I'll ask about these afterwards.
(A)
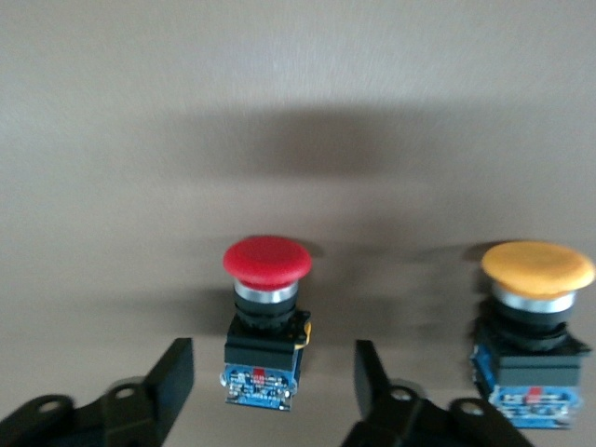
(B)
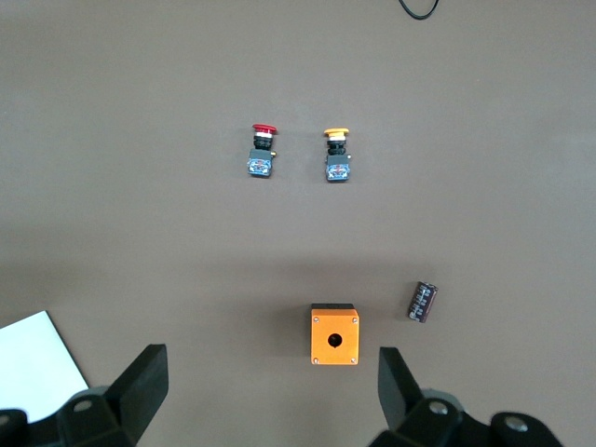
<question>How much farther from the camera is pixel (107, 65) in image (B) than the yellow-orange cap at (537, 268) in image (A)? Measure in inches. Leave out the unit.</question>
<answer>16.9</answer>
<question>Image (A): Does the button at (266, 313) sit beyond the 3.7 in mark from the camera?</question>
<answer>Yes</answer>
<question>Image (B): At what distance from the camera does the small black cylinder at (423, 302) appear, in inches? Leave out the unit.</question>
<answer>22.8</answer>
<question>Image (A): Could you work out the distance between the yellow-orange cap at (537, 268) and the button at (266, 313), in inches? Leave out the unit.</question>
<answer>4.6</answer>
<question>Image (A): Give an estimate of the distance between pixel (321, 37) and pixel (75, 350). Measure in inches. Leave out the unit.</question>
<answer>8.6</answer>
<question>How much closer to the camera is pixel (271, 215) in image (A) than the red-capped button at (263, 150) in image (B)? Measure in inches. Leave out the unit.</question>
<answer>14.9</answer>
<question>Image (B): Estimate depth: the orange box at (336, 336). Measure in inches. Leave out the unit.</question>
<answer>22.3</answer>
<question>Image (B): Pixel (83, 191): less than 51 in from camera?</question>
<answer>Yes</answer>
